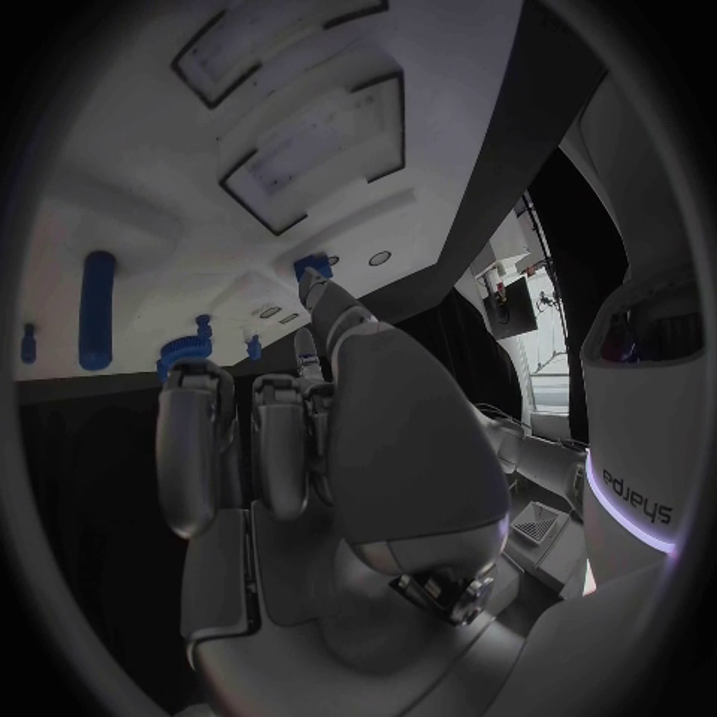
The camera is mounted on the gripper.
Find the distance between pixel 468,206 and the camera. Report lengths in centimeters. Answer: ~15.7 cm
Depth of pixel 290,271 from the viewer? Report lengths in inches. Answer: ~6.1 in
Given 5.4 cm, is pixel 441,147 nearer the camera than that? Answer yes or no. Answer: no
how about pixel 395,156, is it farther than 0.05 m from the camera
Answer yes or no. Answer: yes
